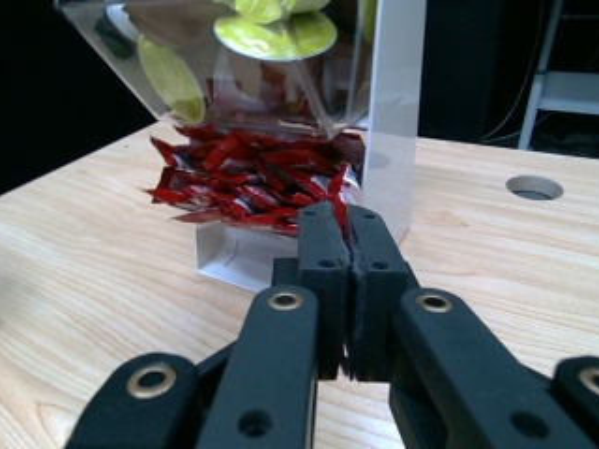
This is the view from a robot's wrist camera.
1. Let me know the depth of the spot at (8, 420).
The camera is 9.3 in from the spot at (8, 420).
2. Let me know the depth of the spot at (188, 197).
The camera is 9.7 in from the spot at (188, 197).
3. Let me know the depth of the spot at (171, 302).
The camera is 12.1 in from the spot at (171, 302).
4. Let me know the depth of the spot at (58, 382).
The camera is 10.1 in from the spot at (58, 382).
